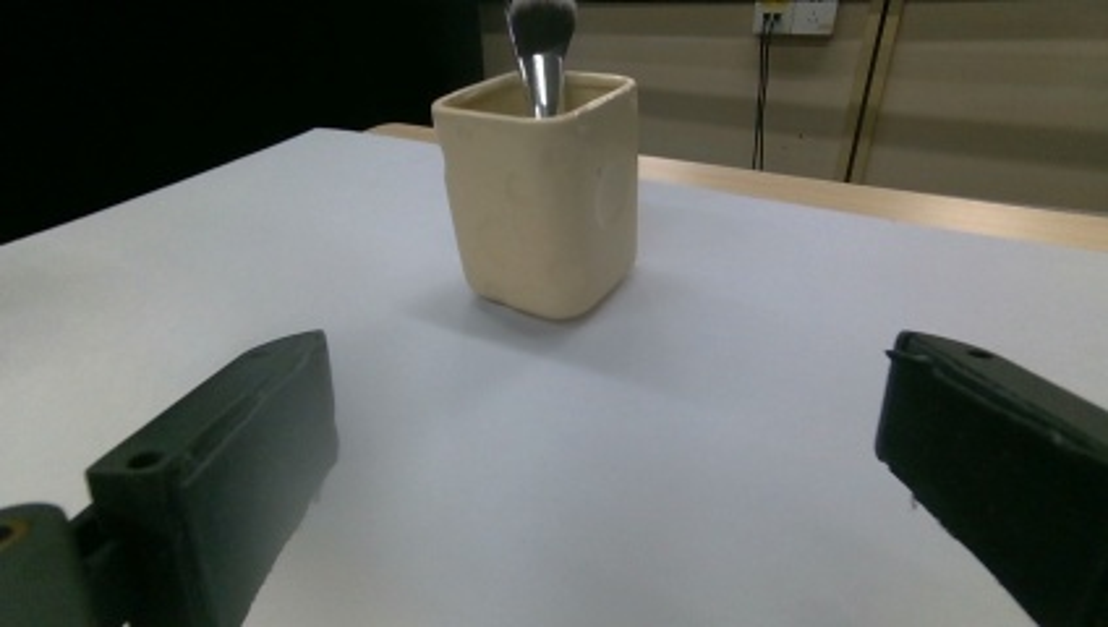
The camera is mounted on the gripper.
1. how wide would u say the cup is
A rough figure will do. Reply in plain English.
The true width of the cup is 10 centimetres.
